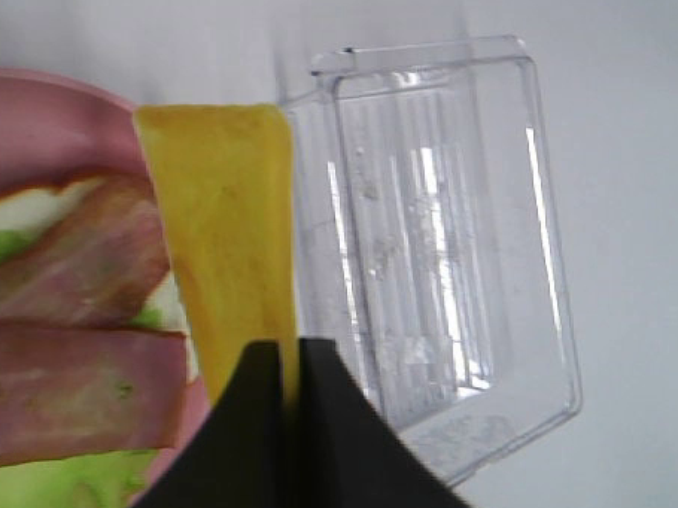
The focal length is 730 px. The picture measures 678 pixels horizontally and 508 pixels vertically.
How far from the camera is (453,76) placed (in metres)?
0.41

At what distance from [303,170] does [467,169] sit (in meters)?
0.11

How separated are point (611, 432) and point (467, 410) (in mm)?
144

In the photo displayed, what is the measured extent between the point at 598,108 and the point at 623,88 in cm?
3.3

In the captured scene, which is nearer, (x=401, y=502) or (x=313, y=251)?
(x=401, y=502)

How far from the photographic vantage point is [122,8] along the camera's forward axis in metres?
0.28

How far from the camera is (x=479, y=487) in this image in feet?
1.39

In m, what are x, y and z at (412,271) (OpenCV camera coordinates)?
(0.038, 0.009, 0.388)

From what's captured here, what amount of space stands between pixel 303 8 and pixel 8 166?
0.16 meters

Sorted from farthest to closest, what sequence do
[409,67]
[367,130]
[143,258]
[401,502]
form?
1. [367,130]
2. [409,67]
3. [143,258]
4. [401,502]

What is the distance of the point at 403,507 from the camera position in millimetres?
75

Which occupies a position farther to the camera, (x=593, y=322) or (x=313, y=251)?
(x=593, y=322)

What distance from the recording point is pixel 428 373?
0.40 meters

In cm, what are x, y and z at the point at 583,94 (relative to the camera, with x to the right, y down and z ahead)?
(15.6, -10.3, 48.1)

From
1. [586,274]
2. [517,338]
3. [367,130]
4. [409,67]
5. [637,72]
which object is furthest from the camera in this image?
[637,72]

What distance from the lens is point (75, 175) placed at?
10.30 inches

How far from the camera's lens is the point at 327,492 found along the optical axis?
7.8 cm

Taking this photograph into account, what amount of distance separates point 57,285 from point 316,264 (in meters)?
0.14

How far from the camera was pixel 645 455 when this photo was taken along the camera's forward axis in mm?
529

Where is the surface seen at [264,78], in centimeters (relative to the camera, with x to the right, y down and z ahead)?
(-3.4, -8.0, 32.9)

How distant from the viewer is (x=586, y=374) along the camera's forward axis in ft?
1.59

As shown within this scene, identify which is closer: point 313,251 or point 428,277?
point 313,251

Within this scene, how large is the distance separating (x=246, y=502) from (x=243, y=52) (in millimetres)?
274
